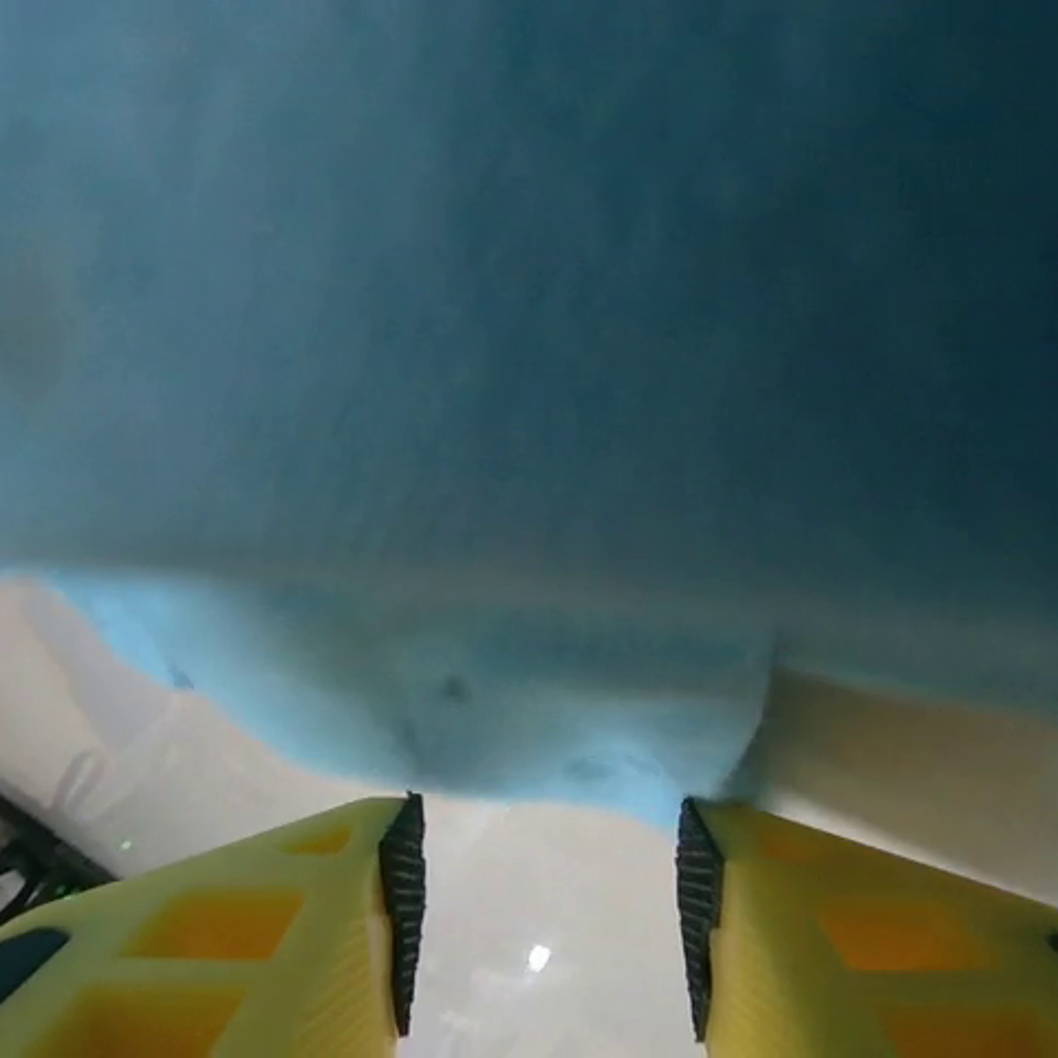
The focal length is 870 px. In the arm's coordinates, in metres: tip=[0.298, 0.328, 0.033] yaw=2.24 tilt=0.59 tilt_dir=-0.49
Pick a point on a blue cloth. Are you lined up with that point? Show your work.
Blue cloth: pixel (708, 336)
Spot straight below the gripper: (611, 752)
Error right in the image ≈ 0.004 m
Error up in the image ≈ 0.053 m
Image right, in the arm's axes = (cos(yaw), sin(yaw)) = (cos(2.24), sin(2.24)) = (-0.620, 0.784)
Image up, in the arm's axes = (-sin(yaw), cos(yaw)) = (-0.784, -0.620)
Move = error right * image right + error up * image up = 0.004 * (-0.620, 0.784) + 0.053 * (-0.784, -0.620) = (-0.044, -0.030) m
Target = tip + move = (0.298, 0.328) + (-0.044, -0.030) = (0.254, 0.298) m
Length of the move = sqrt((-0.044)^2 + (-0.030)^2) = 0.053 m
Lined up (within 0.02 m)? 0.053 >= 0.02, so no
